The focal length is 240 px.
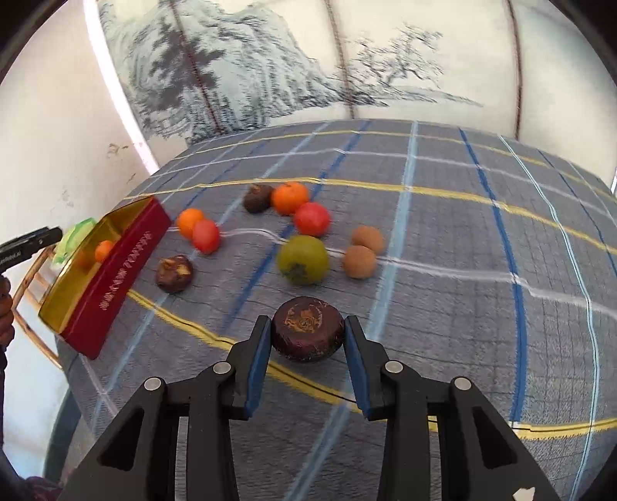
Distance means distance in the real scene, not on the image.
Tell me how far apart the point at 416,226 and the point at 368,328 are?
0.365ft

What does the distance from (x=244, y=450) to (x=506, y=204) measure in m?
0.331

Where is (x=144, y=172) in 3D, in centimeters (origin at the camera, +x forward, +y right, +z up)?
(98.3, -87.0, 48.0)

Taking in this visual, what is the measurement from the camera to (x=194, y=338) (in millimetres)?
160

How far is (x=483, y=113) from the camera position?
1.307 feet

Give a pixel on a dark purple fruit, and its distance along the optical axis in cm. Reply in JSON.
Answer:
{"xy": [306, 333], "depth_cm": 10.7}

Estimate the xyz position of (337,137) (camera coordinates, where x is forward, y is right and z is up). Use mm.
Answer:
(408, 58, 239)

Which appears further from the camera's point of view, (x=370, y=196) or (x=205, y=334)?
(x=370, y=196)

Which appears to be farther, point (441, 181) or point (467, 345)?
point (441, 181)

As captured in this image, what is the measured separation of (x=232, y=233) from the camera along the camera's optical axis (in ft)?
0.817

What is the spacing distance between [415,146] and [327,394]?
0.373 meters

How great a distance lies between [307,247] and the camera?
0.162 metres

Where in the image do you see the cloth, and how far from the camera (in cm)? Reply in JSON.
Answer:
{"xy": [462, 239], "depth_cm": 17.6}

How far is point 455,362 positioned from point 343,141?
38.9 cm

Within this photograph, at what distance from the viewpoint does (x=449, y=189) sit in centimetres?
23.0

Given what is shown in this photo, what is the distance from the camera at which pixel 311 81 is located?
54.5 centimetres

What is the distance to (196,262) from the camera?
231mm

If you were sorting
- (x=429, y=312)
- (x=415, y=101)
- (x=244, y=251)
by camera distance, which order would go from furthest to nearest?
(x=415, y=101)
(x=244, y=251)
(x=429, y=312)

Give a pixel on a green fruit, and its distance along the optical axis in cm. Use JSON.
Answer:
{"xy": [302, 259], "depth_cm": 16.0}

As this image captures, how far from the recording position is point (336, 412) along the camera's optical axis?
11.3 centimetres
